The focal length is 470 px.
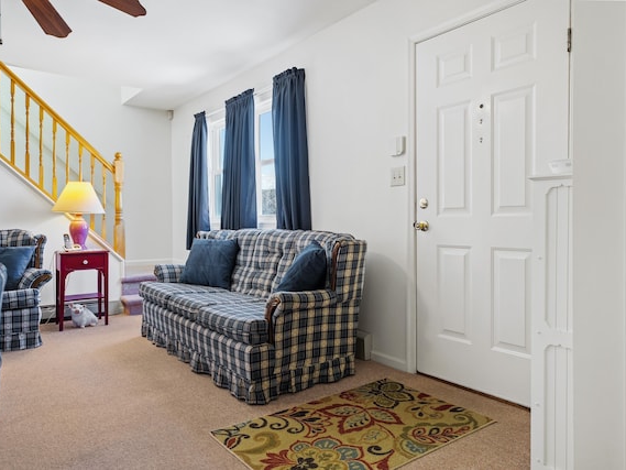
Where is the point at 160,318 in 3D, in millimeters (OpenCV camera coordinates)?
(-1132, 620, 3484)

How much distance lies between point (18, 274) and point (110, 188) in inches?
91.8

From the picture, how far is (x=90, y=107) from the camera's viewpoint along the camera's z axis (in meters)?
5.77

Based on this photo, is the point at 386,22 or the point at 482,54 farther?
the point at 386,22

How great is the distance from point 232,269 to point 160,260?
2.67 m

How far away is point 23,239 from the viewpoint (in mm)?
4073

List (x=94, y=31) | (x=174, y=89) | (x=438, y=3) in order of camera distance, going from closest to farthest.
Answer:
(x=438, y=3) < (x=94, y=31) < (x=174, y=89)

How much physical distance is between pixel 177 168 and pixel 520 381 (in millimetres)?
4827

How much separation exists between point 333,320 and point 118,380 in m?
1.35

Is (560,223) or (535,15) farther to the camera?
(535,15)

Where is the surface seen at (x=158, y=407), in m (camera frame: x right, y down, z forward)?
(-0.78, 0.88, 2.39)

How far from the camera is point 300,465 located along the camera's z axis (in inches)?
70.6

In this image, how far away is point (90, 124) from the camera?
577 centimetres

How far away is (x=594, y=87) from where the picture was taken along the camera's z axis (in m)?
1.42

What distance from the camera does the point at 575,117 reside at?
4.85 ft

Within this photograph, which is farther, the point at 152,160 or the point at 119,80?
the point at 152,160

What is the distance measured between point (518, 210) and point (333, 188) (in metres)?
1.47

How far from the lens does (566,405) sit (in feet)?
5.08

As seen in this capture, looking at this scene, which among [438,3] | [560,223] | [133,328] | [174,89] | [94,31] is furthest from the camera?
[174,89]

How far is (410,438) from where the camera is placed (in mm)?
1999

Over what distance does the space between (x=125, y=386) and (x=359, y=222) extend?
1793mm

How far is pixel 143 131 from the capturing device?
5.96 m

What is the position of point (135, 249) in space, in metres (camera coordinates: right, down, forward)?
(-2.24, 0.18, 5.97)
